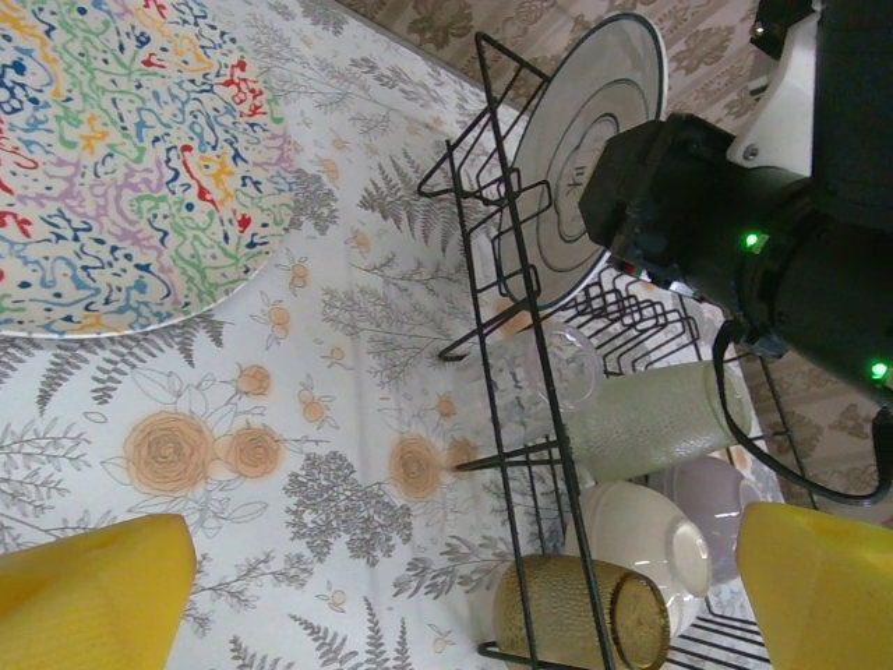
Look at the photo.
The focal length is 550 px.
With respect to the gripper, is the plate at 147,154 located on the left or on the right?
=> left
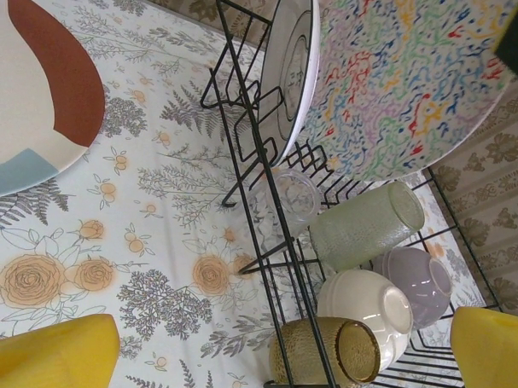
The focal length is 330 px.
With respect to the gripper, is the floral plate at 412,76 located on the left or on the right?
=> right
